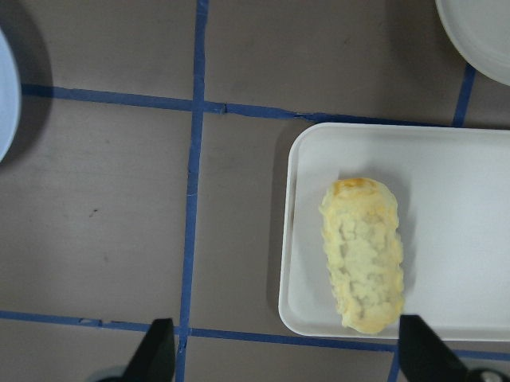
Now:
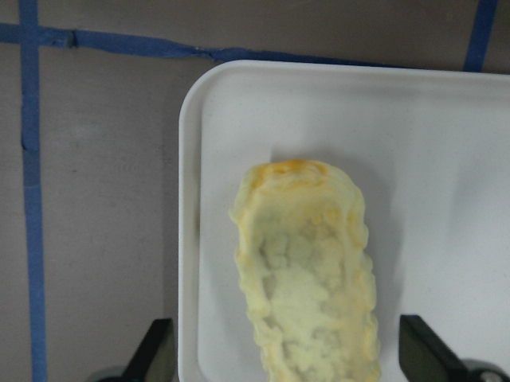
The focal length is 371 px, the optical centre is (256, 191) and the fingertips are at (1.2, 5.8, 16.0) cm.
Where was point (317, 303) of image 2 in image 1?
[370, 259]
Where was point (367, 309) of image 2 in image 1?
[398, 262]
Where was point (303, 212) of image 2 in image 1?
[364, 208]
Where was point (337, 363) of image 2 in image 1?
[381, 293]
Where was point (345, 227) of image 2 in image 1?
[387, 216]
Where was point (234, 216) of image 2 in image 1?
[324, 211]
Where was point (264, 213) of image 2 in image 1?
[341, 209]
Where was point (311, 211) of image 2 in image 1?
[369, 207]
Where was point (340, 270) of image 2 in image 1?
[384, 240]
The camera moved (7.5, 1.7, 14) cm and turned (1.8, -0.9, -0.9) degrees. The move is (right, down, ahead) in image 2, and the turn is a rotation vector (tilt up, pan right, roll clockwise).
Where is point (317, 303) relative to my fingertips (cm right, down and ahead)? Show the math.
Same point in image 1: (370, 259)
Lens distortion: small
Without the rotation = (370, 259) rotated by (-1.8, 0.9, 0.9) degrees = (376, 273)
Parallax in x = 376 - 317 = 59 px
Pixels from centre = 376 - 256 = 120 px
Depth = (focal length * move right - pixels from centre * move ahead) / parallax = (371 * 7.5 - 120 * 14) / 59 = (2782.5 - 1680) / 59 = 1102.5 / 59 = 18.7 cm
Right of the camera = (x - centre x) * depth / focal length = (317 - 256) * 18.7 / 371 = 3.1 cm
Down from the camera = (y - centre y) * depth / focal length = (303 - 191) * 18.7 / 371 = 5.6 cm
Offset = (right, down, depth) - fingertips = (3.1, 5.6, 18.7) - (1.2, 5.8, 16.0) = (1.9, -0.2, 2.7) cm
Between the fingers? no
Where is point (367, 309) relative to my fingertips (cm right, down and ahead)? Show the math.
Same point in image 1: (398, 262)
Lens distortion: small
Without the rotation = (398, 262) rotated by (-1.8, 0.9, 0.9) degrees = (404, 277)
Parallax in x = 404 - 367 = 37 px
Pixels from centre = 404 - 256 = 148 px
Depth = (focal length * move right - pixels from centre * move ahead) / parallax = (371 * 7.5 - 148 * 14) / 37 = (2782.5 - 2072) / 37 = 710.5 / 37 = 19.2 cm
Right of the camera = (x - centre x) * depth / focal length = (367 - 256) * 19.2 / 371 = 5.7 cm
Down from the camera = (y - centre y) * depth / focal length = (309 - 191) * 19.2 / 371 = 6.1 cm
Offset = (right, down, depth) - fingertips = (5.7, 6.1, 19.2) - (1.2, 5.8, 16.0) = (4.5, 0.3, 3.2) cm
Between the fingers? no
